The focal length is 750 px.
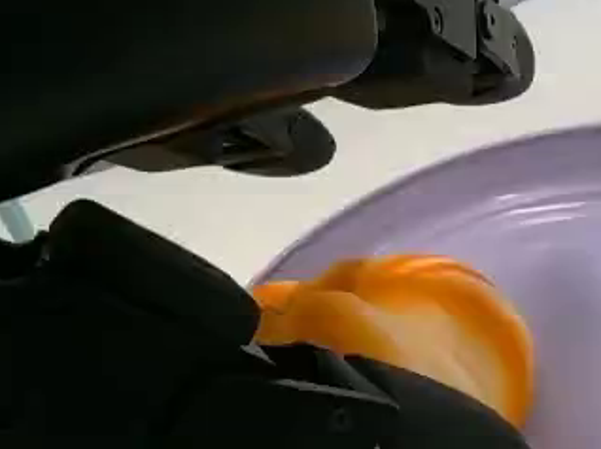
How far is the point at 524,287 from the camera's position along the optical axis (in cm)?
23.2

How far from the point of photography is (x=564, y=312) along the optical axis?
21.6 centimetres

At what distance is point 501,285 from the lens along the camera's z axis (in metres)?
0.24

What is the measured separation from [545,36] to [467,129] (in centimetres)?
11.4

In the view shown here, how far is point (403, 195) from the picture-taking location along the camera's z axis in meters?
0.27

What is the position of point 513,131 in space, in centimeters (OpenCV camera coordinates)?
(10.0, -4.4, 34.4)

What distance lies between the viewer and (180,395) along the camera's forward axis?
0.09m

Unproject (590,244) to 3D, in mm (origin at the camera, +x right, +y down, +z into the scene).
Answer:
(96, 6, 237)

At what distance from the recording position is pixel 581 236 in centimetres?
24.2

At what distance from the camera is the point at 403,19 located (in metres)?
0.12

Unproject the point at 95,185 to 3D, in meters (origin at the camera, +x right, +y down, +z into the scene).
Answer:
(-0.126, -0.024, 0.482)

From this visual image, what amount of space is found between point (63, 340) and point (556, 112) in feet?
0.99

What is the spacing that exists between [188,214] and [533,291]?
0.21 meters

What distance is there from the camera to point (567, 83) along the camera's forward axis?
363 mm

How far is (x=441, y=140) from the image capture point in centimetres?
36.1
